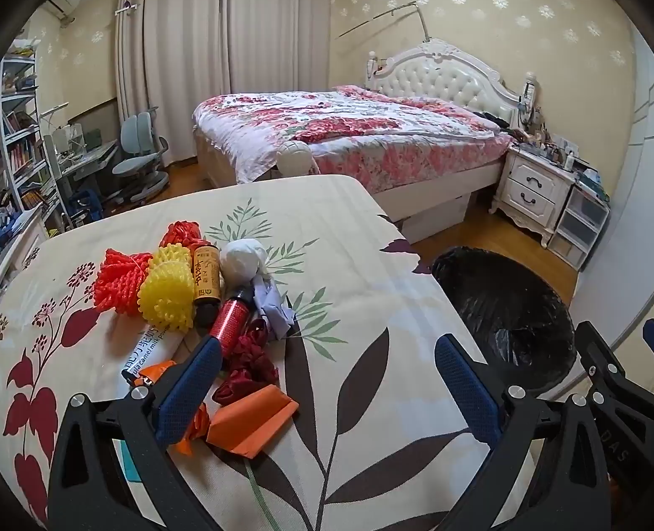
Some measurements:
Prompt: Q: distance between the spot at (419, 400) and the spot at (386, 481), in metres?
Response: 0.06 meters

Prompt: Q: distance between the spot at (430, 238) and the spot at (312, 70), in metres?
Response: 2.69 meters

Prompt: Q: distance between the spot at (279, 51) and the spot at (385, 57), in metres?
Response: 1.22 meters

